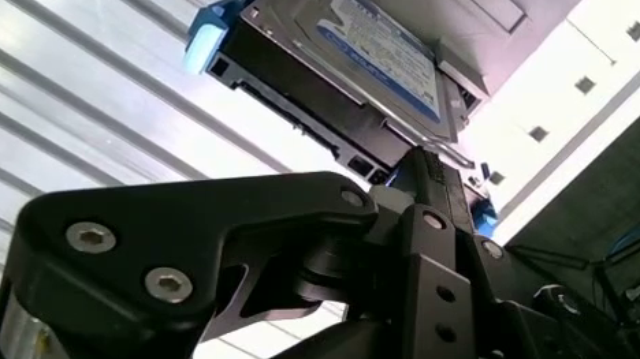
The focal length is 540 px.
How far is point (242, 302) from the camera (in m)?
0.105
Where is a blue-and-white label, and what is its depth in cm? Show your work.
Location: (371, 38)
Opposite edges: (331, 8), (436, 90)
Span in pixels = sqrt((436 - 331)**2 + (90 - 8)**2) = 133 px
Physical span ~ 5.7 cm
Distance from the camera = focal length * physical span / span in pixels = 540 * 5.7 / 133 = 23.1 cm
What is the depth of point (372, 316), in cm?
10.2
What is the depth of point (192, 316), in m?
0.072
